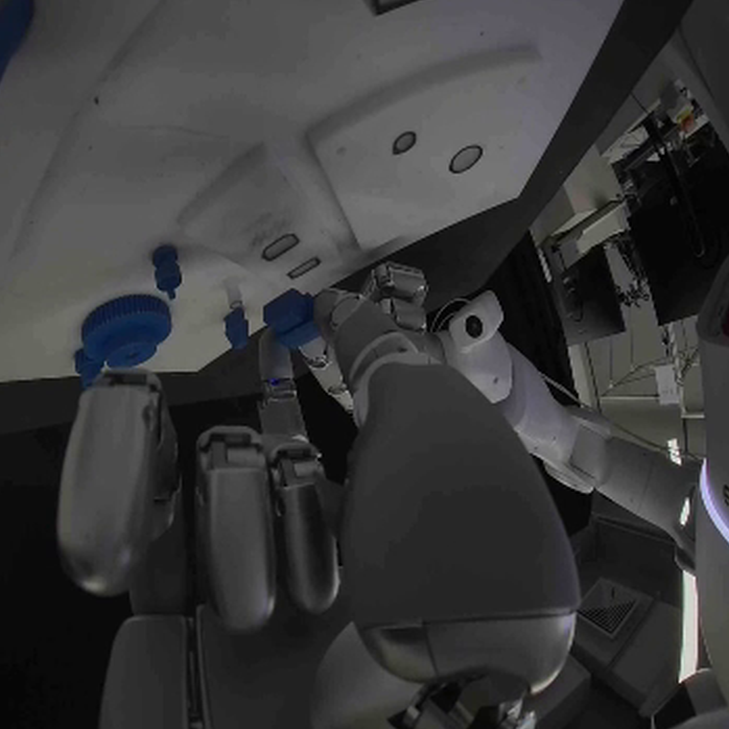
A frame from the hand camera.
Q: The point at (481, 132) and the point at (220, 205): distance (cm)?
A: Around 13.8 centimetres.
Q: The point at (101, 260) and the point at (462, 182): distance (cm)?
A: Around 21.8 centimetres.
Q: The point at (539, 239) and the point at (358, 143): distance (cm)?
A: Around 159.7 centimetres.
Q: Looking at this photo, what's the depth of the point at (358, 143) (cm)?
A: 11.4 centimetres from the camera.
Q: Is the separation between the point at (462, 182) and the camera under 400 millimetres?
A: Yep.
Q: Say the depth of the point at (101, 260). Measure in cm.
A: Somewhere near 9.6 centimetres.
